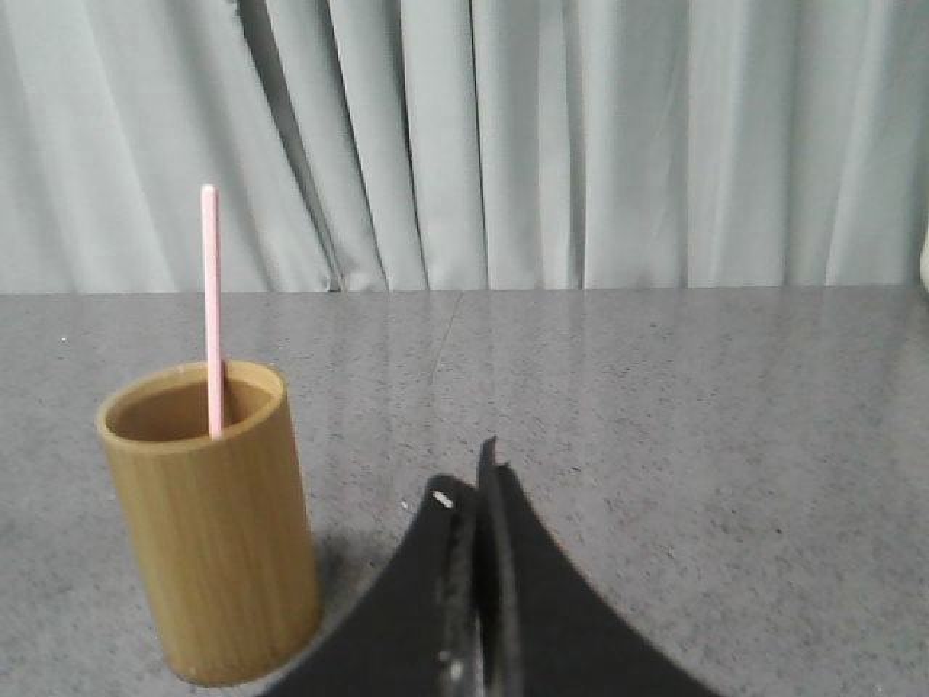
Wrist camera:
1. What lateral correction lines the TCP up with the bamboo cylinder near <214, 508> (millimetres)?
left 108
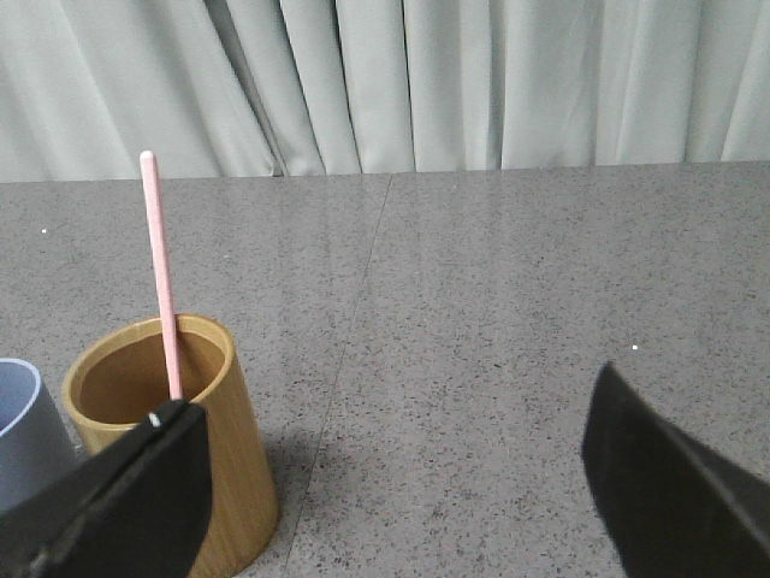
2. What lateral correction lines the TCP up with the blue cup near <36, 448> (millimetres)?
left 189
